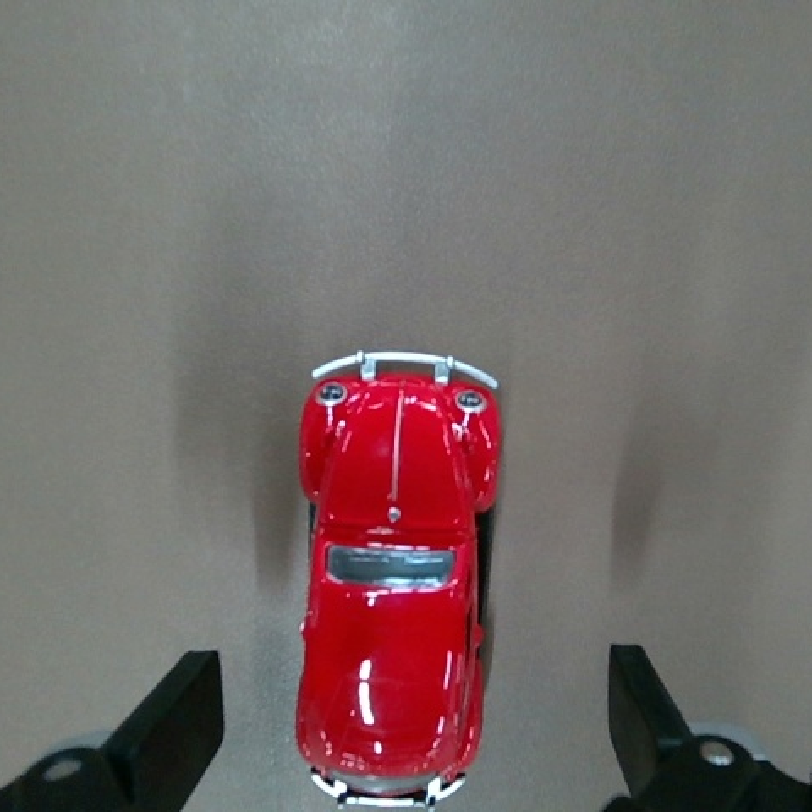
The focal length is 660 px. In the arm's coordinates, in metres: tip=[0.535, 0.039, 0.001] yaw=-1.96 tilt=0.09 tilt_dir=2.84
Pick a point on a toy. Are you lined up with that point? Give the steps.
Toy: at (391, 594)
Where the gripper would land: (419, 661)
Error right in the image: about -0.003 m
Error up in the image: about 0.028 m
Image right, in the arm's axes = (cos(yaw), sin(yaw)) = (cos(-1.96), sin(-1.96)) = (-0.379, -0.925)
Image up, in the arm's axes = (-sin(yaw), cos(yaw)) = (0.925, -0.379)
Move = error right * image right + error up * image up = -0.003 * (-0.379, -0.925) + 0.028 * (0.925, -0.379) = (0.027, -0.008) m
Target = tip + move = (0.535, 0.039) + (0.027, -0.008) = (0.562, 0.031) m
Length of the move = sqrt(0.027^2 + (-0.008)^2) = 0.028 m
Lined up (within 0.02 m)? 0.028 >= 0.02, so no
